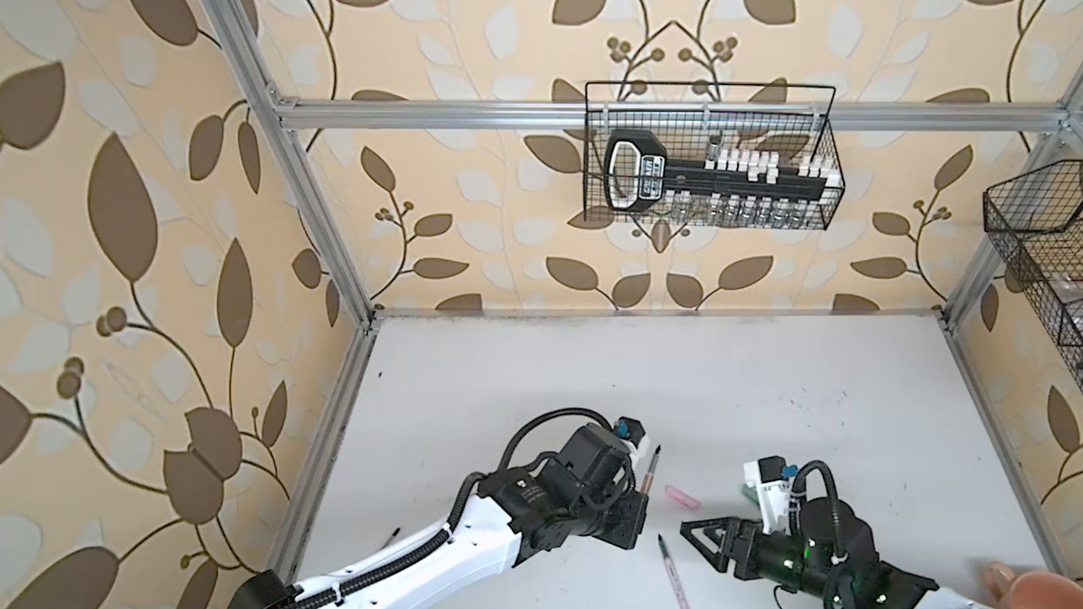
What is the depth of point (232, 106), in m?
0.877
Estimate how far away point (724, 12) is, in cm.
83.4
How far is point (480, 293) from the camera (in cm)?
123.3
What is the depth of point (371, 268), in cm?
118.3
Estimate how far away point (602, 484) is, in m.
0.645
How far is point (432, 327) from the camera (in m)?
1.219
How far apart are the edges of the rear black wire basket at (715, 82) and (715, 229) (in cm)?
22.7
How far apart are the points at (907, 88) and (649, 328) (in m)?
0.584
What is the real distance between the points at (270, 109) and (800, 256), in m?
0.902
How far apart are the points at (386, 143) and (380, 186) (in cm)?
8.3
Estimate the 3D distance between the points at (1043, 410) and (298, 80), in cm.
127.3
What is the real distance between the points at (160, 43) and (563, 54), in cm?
49.2
